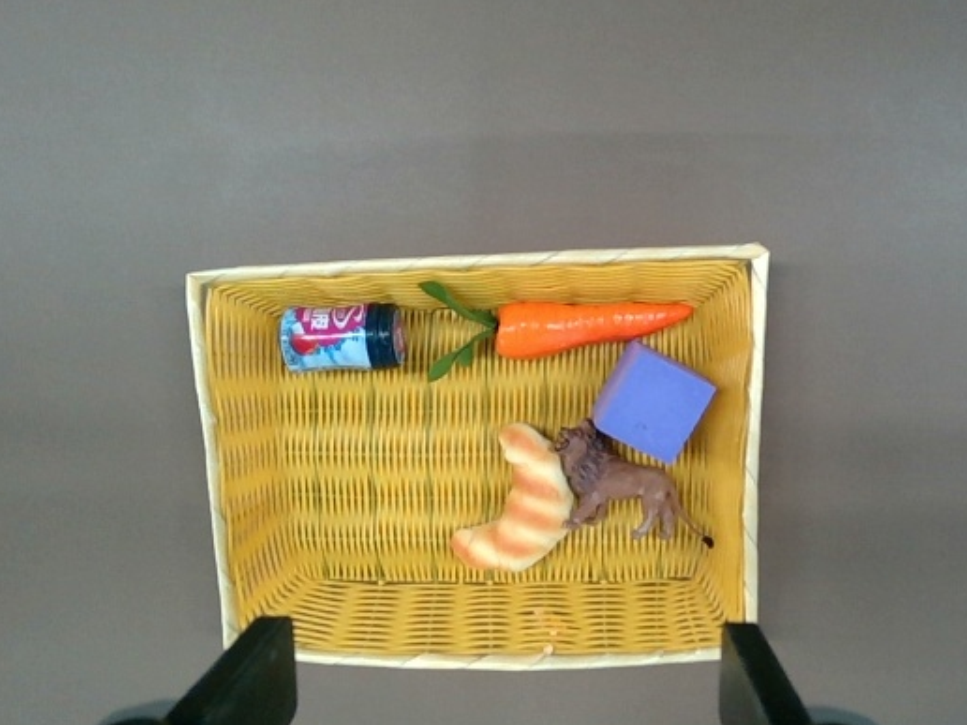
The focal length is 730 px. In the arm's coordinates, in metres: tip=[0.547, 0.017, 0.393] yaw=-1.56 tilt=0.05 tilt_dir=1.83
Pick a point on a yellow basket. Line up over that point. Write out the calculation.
Yellow basket: at (347, 474)
Spot straight below the gripper: (566, 387)
Gap right in the image: about -0.172 m
Gap up in the image: about -0.068 m
Image right, in the arm's axes = (cos(yaw), sin(yaw)) = (cos(-1.56), sin(-1.56)) = (0.011, -1.000)
Image up, in the arm's axes = (-sin(yaw), cos(yaw)) = (1.000, 0.011)
Move = gap right * image right + gap up * image up = -0.172 * (0.011, -1.000) + (-0.068) * (1.000, 0.011) = (-0.070, 0.171) m
Target = tip + move = (0.547, 0.017) + (-0.070, 0.171) = (0.477, 0.188) m
Length of the move = sqrt((-0.070)^2 + 0.171^2) = 0.185 m
Lined up to begin with (within 0.02 m)? 0.185 >= 0.02, so no
